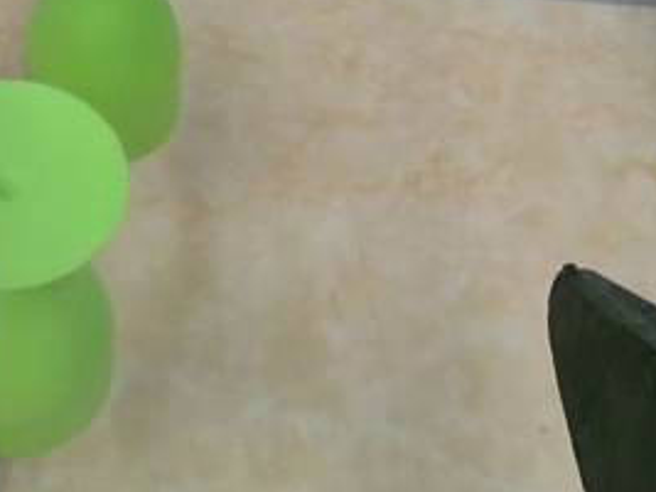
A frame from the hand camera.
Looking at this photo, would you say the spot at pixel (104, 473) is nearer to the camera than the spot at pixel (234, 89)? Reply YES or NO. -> YES
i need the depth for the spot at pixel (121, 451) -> Estimated at 21.4 inches.
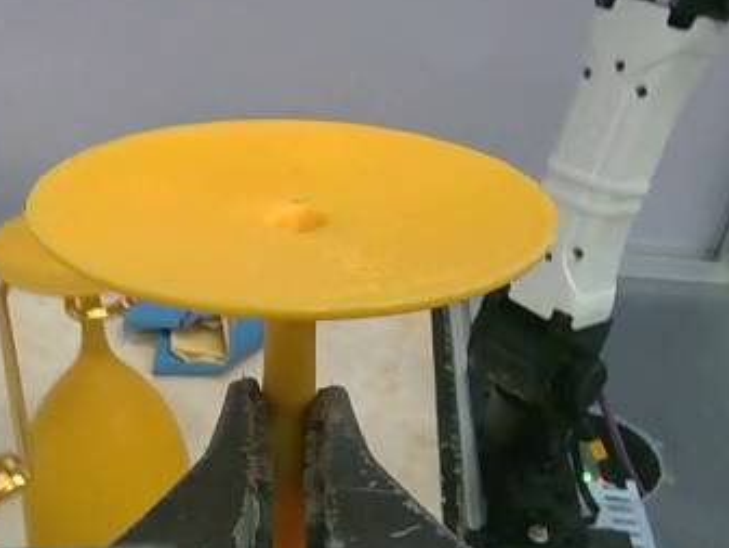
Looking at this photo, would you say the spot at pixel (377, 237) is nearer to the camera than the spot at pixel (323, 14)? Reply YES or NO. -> YES
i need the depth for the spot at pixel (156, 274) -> Estimated at 4.1 inches.
